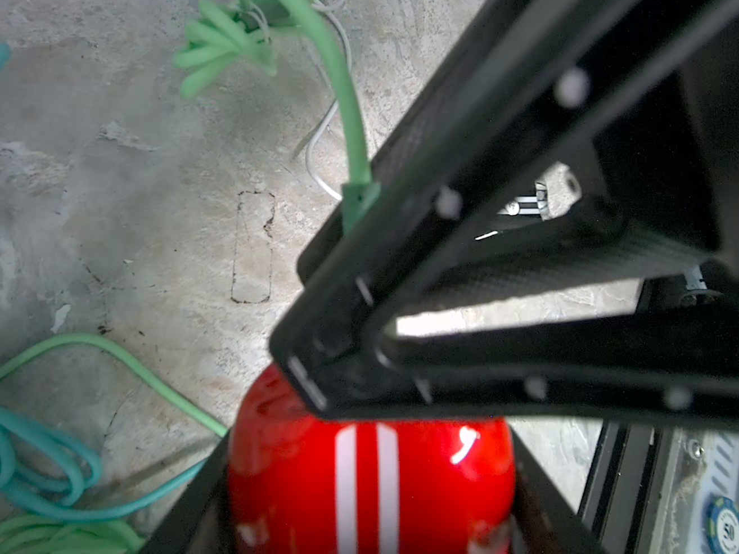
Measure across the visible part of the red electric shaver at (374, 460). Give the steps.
True size ≈ 5.2 cm
Opposite edges: (230, 460), (514, 460)
Size in the image = 514 − 230 = 284 px
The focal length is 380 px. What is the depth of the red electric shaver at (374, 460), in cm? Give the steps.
Distance from the camera = focal length × true size ÷ size in the image = 380 × 5.2 ÷ 284 = 7.0 cm
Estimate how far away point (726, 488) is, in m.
0.270
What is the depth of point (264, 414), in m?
0.069
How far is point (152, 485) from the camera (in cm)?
15.6
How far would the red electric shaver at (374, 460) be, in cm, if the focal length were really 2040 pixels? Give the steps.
Distance from the camera = focal length × true size ÷ size in the image = 2040 × 5.2 ÷ 284 = 37.4 cm
